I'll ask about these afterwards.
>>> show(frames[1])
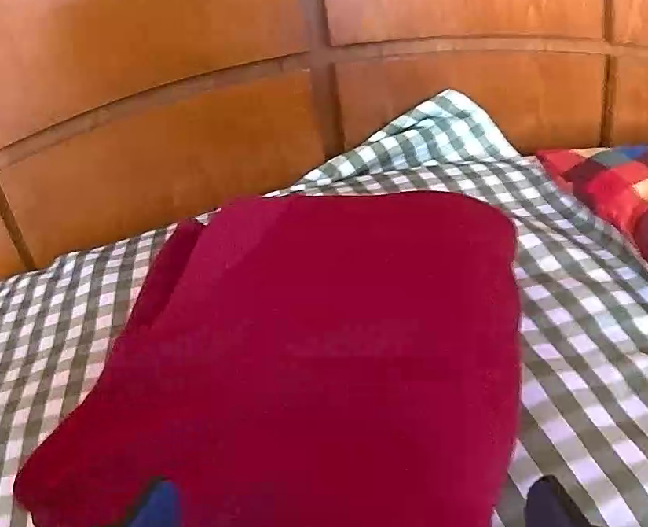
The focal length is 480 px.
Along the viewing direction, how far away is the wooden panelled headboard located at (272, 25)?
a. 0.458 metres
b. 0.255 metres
a. 0.458 metres

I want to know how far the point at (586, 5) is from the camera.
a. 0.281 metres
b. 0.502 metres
b. 0.502 metres

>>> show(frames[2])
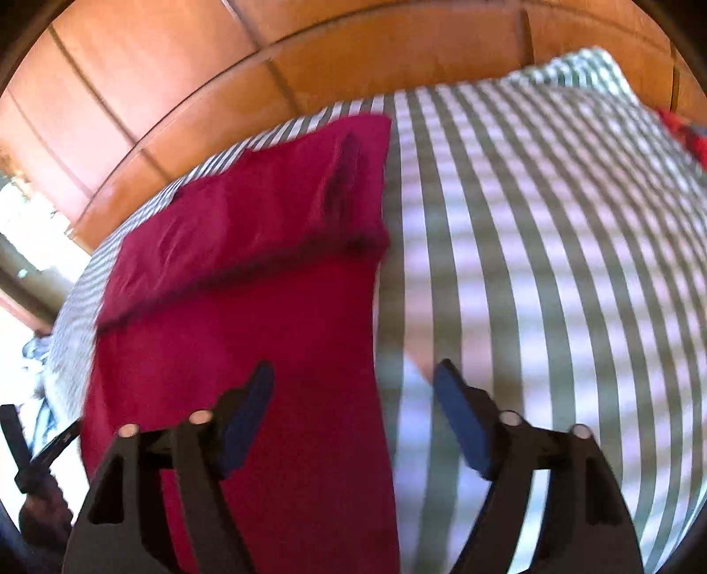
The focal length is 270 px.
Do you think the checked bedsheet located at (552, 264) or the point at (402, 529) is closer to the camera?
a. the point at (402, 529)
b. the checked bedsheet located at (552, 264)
a. the point at (402, 529)

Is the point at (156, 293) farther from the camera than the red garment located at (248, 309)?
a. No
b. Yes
b. Yes

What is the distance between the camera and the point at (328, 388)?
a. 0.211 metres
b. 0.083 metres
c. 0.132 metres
c. 0.132 metres

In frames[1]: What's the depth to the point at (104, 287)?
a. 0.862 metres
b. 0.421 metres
b. 0.421 metres

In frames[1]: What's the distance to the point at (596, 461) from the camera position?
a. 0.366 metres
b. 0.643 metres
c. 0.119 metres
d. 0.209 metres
d. 0.209 metres

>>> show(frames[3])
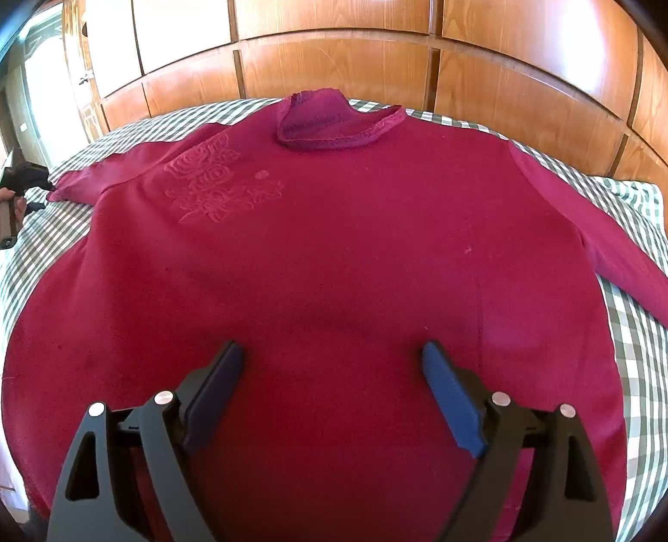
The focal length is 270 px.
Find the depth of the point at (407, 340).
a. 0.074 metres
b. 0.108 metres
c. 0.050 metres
b. 0.108 metres

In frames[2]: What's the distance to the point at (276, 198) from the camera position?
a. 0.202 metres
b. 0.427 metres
a. 0.202 metres

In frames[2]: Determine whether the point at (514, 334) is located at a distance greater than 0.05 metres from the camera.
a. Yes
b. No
a. Yes

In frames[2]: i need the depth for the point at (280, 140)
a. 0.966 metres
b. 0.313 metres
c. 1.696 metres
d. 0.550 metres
b. 0.313 metres

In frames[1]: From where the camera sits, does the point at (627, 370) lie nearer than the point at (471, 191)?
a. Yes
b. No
a. Yes

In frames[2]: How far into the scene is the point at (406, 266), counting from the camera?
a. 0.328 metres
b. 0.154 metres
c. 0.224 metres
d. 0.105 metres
b. 0.154 metres

